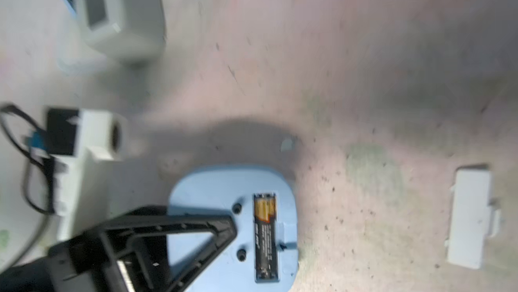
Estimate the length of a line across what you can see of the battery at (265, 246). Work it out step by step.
Physical span ~ 5.7 cm
Edge pixels: (264, 193), (267, 281)
Span in the image = sqrt((267 - 264)**2 + (281 - 193)**2) = 88 px
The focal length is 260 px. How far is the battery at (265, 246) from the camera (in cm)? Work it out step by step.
Depth = focal length * physical span / span in the image = 260 * 5.7 / 88 = 16.8 cm
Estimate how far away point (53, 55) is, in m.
0.309
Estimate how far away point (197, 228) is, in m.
0.168
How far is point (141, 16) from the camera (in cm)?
22.1
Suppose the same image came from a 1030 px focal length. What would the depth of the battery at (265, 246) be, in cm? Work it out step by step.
Depth = focal length * physical span / span in the image = 1030 * 5.7 / 88 = 66.7 cm
